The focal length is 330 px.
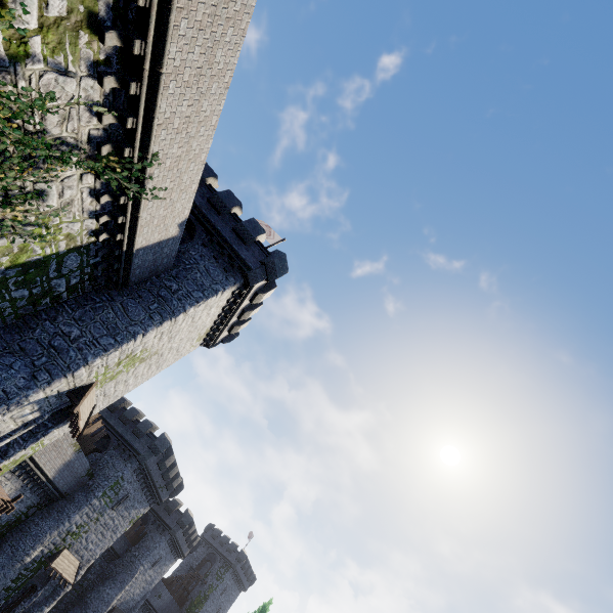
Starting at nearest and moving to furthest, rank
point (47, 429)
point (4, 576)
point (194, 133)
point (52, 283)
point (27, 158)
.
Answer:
point (27, 158) → point (194, 133) → point (52, 283) → point (47, 429) → point (4, 576)

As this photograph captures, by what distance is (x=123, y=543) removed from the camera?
4202 cm

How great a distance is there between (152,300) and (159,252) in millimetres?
2547

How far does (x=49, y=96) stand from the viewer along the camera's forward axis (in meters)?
7.48

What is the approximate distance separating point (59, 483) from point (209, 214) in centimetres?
2647

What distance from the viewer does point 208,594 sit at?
6098 cm

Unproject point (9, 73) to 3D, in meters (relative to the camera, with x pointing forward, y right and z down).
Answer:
(6.97, -6.20, -4.83)

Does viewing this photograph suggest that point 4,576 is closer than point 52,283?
No

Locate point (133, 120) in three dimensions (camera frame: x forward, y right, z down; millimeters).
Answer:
(9364, -4913, -5222)

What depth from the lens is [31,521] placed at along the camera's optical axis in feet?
91.5

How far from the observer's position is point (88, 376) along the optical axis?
589 inches

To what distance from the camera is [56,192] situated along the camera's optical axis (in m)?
9.98

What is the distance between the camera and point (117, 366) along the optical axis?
1668 cm

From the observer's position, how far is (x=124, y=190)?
11.5 metres

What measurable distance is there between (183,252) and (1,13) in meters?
13.0

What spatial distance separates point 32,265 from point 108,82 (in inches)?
278

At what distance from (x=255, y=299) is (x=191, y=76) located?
14.8 metres

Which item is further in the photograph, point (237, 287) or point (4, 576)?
point (4, 576)

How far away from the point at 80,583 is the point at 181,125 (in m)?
53.8

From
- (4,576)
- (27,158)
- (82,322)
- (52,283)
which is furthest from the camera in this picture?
(4,576)

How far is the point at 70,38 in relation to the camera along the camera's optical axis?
721 cm

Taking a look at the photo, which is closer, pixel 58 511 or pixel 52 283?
pixel 52 283

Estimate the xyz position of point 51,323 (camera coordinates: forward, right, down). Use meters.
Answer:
(13.94, -10.83, 0.74)
